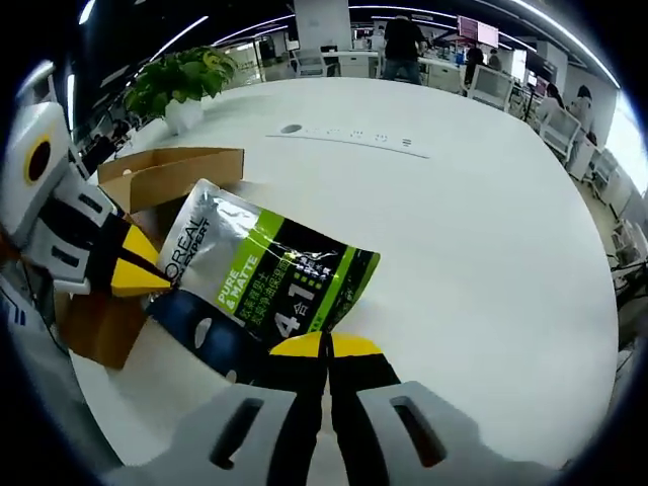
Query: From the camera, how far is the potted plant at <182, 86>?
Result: Approximately 15.0 inches
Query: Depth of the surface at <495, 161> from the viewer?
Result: Approximately 10.4 inches
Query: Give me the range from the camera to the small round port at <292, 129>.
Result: Approximately 14.4 inches
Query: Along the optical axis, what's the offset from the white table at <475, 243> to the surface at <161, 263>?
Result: Approximately -2.1 inches
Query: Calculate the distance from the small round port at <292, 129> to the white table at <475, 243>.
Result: Approximately 14.1 inches
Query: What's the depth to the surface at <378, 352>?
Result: Approximately 3.1 inches
